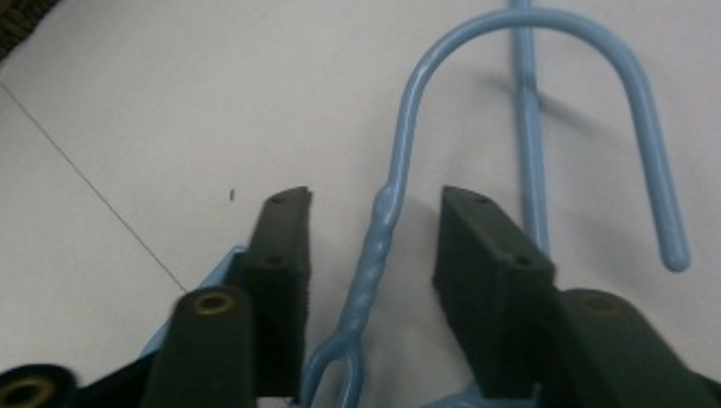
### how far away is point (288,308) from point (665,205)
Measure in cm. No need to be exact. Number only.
9

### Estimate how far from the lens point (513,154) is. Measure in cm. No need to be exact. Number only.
12

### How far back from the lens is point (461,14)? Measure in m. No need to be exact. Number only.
0.13

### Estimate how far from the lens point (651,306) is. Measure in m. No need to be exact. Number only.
0.10

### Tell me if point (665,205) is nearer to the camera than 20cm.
yep

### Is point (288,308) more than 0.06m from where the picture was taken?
yep

